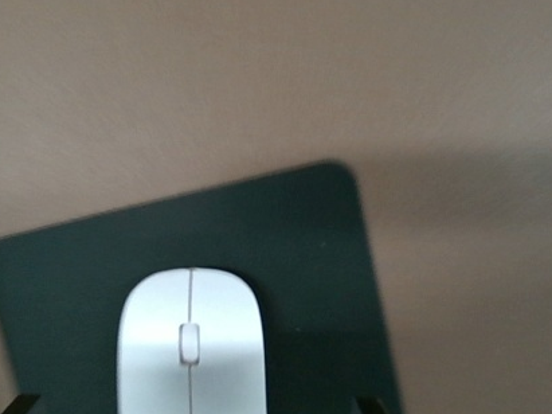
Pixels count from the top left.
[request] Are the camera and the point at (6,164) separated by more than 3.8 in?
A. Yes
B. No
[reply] A
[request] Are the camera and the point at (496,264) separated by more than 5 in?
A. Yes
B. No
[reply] A
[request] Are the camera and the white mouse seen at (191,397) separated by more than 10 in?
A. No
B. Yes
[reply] A
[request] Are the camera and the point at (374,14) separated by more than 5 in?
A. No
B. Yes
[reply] B
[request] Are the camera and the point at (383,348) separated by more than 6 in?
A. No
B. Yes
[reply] B
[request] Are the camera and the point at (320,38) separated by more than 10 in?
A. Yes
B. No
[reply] B
